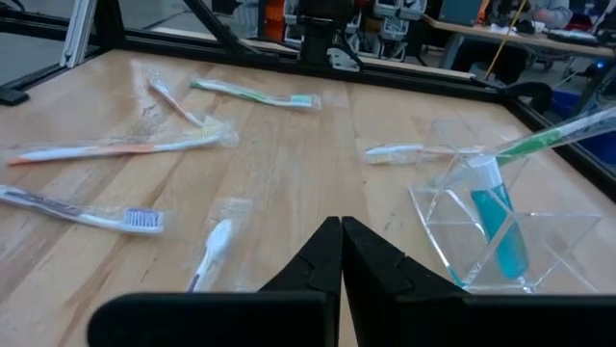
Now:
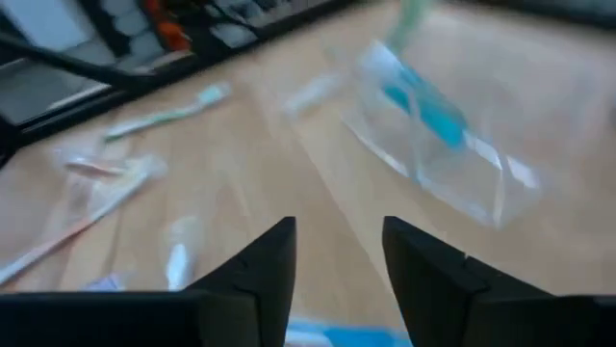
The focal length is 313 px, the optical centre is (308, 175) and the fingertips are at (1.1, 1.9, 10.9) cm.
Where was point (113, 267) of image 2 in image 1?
[155, 202]
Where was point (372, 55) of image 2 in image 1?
[482, 163]
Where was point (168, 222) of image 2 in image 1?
[221, 192]
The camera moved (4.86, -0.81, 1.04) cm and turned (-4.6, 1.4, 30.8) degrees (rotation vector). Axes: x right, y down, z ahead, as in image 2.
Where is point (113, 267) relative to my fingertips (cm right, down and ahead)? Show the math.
Same point in image 1: (155, 202)
Lens distortion: small
Without the rotation = (155, 202) rotated by (4.6, -1.4, -30.8) degrees = (177, 254)
Disparity in x = 177 - 113 = 64 px
Pixels from centre = 177 - 308 = -131 px
Depth = (focal length * move right - pixels from centre * move ahead) / disparity = (313 * 4.86 - (-131) * 1.04) / 64 = (1521.18 - (-136.24)) / 64 = 1657.42 / 64 = 25.9 cm
Right of the camera ~ -16.4 cm
Down from the camera ~ 7.7 cm
From the fingertips = (right, down, depth) - fingertips = (-16.4, 7.7, 25.9) - (1.1, 1.9, 10.9) = (-17.5, 5.8, 15.0) cm
Between the fingers? no
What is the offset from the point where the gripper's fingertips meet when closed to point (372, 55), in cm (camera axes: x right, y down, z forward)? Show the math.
Same point in image 1: (482, 163)
Lens distortion: small
Without the rotation = (482, 163) rotated by (4.6, -1.4, -30.8) degrees = (438, 53)
Disparity in x = 438 - 372 = 66 px
Pixels from centre = 438 - 308 = 130 px
Depth = (focal length * move right - pixels from centre * move ahead) / disparity = (313 * 4.86 - 130 * 1.04) / 66 = (1521.18 - 135.2) / 66 = 1385.98 / 66 = 21.0 cm
Right of the camera = (x - centre x) * depth / focal length = (372 - 308) * 21.0 / 313 = 4.3 cm
Down from the camera = (y - centre y) * depth / focal length = (55 - 175) * 21.0 / 313 = -8.1 cm
From the fingertips = (right, down, depth) - fingertips = (4.3, -8.1, 21.0) - (1.1, 1.9, 10.9) = (3.2, -10.0, 10.1) cm
Between the fingers? no
